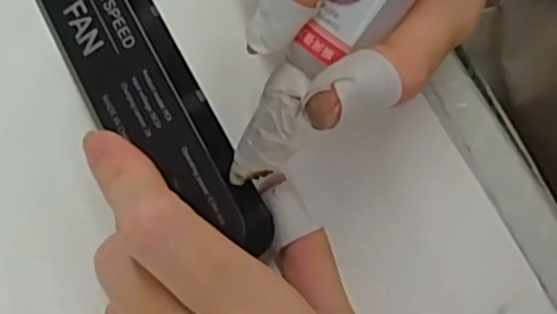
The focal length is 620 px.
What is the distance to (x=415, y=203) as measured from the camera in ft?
0.719

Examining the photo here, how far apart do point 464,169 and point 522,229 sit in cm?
2.7

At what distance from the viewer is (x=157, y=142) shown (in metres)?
0.164

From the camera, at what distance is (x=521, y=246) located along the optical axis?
21.9 cm

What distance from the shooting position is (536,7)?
358 millimetres

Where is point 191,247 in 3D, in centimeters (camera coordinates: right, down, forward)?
(-2.0, 2.0, 13.7)

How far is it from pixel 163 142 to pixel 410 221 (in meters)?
0.095

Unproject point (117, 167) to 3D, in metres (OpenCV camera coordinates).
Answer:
(-0.041, 0.003, 0.153)

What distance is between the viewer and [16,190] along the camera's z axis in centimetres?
21.1

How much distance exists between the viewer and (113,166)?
0.154m

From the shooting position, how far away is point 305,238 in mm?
193

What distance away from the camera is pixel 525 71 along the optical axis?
324mm

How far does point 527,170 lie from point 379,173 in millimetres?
52

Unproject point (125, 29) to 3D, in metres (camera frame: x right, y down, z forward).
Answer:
(-0.043, -0.036, 0.170)

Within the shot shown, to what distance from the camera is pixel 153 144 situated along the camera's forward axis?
0.164m

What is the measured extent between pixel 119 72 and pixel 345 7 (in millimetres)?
64

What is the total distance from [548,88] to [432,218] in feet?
0.385

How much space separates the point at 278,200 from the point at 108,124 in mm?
60
